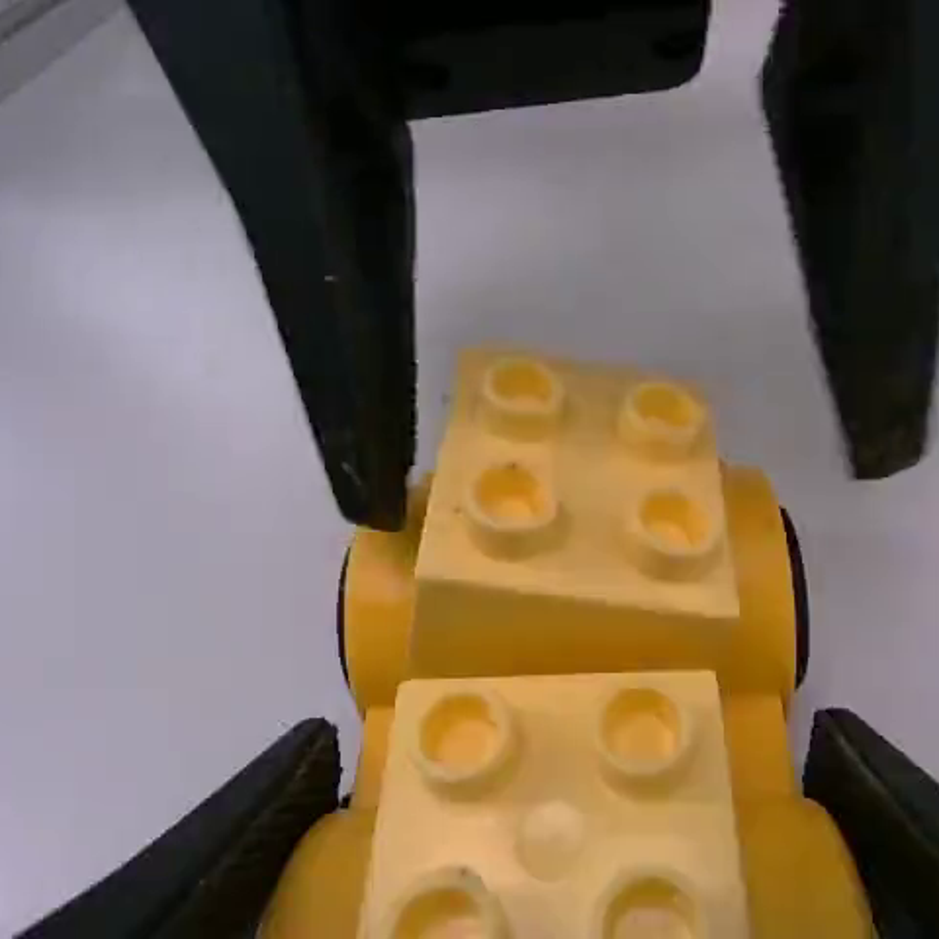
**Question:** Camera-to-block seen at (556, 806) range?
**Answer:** 68 mm.

